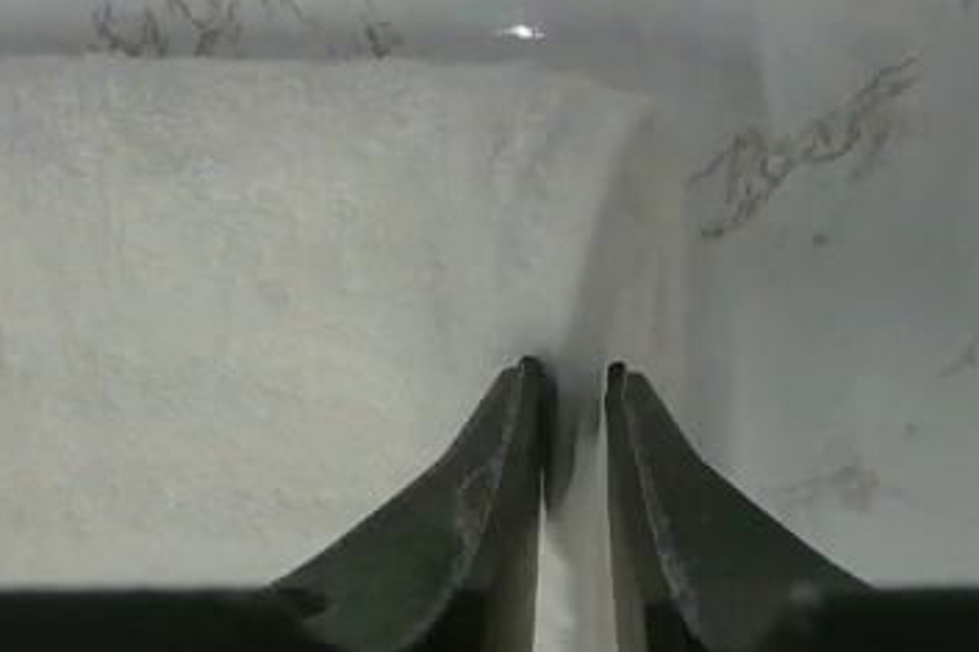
### How far away is the towel at (x=65, y=320) from the hand's fingertips, in meters?
about 0.103 metres

